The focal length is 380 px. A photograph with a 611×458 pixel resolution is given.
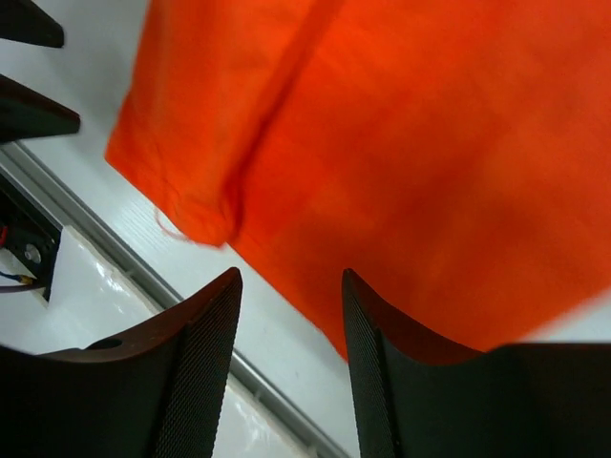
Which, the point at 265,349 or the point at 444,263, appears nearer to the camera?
the point at 444,263

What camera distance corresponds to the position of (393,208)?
17.8 cm

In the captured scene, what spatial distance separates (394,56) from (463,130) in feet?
0.137

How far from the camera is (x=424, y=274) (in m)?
0.182

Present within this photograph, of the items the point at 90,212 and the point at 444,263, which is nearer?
the point at 444,263

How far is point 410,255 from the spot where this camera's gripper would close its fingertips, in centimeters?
6.6

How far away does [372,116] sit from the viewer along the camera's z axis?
168mm

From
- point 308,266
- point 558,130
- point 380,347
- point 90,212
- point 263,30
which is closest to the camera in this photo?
point 380,347

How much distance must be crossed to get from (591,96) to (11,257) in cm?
47.0

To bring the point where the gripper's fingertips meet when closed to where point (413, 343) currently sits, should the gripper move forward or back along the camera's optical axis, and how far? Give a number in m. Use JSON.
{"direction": "back", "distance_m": 0.072}

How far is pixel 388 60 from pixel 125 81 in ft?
0.543

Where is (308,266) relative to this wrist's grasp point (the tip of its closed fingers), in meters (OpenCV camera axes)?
(0.008, 0.001, 0.061)

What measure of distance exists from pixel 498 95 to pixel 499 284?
82 mm

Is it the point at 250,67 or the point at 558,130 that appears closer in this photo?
the point at 558,130

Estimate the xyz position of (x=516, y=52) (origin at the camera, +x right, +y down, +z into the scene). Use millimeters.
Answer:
(77, -67, 136)

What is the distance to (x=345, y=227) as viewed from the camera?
0.193 m

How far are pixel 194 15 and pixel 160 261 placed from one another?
0.169 meters

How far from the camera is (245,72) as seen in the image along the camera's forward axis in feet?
0.596

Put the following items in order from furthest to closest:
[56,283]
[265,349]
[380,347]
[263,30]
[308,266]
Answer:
[56,283], [265,349], [308,266], [263,30], [380,347]

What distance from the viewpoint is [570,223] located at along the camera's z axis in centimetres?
14.7

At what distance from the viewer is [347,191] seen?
0.610ft

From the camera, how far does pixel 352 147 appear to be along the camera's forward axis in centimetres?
17.7

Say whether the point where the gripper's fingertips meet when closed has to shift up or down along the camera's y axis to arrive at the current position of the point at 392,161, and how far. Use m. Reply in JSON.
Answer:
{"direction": "up", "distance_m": 0.050}

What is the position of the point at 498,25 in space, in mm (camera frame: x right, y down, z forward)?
(71, -77, 136)

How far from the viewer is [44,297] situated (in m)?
0.376

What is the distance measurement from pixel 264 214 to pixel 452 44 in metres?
0.124

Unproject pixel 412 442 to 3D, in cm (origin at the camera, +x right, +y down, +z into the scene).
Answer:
(1.7, 3.4, 6.0)
